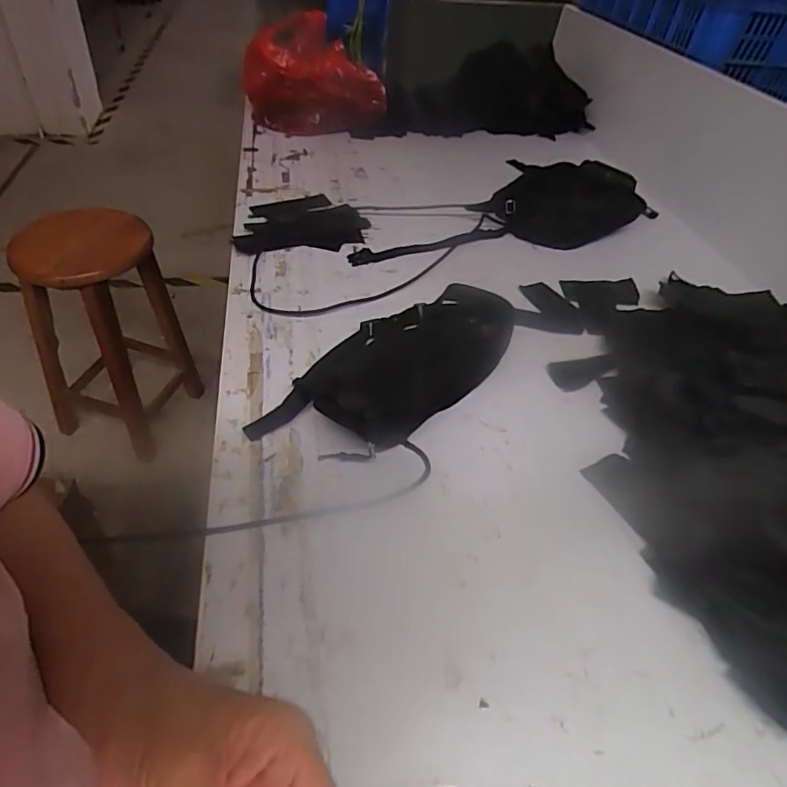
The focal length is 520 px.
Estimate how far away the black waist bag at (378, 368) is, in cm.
59.7
